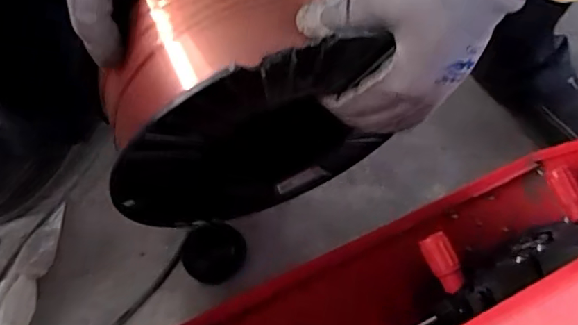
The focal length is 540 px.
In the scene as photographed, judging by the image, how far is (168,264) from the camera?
0.606m

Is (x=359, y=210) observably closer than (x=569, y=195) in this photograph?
No

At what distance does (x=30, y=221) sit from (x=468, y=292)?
49.3cm

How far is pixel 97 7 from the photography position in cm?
34.2

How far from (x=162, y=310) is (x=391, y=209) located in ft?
0.930

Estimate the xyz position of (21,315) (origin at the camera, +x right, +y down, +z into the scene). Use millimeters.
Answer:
(-273, 156, 559)

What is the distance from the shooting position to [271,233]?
0.626 metres

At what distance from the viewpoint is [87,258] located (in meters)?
0.616

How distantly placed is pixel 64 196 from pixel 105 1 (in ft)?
1.195

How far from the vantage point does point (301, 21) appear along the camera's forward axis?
0.321 m

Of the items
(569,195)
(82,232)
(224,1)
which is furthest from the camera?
(82,232)

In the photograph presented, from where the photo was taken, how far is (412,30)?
32.7 cm

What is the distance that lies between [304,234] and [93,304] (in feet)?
0.799

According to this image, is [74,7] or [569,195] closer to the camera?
[74,7]

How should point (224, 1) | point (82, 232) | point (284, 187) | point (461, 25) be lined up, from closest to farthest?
point (461, 25), point (224, 1), point (284, 187), point (82, 232)

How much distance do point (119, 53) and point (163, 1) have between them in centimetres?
4.6

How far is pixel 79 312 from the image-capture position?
58.2cm

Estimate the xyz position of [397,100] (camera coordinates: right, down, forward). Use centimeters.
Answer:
(7.4, -4.2, 36.5)

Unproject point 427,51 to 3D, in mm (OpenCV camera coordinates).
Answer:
(86, -70, 334)

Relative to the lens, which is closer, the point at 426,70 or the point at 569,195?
the point at 426,70

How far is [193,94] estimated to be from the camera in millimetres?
313

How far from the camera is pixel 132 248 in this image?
0.618 m

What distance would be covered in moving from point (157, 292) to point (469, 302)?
0.336m
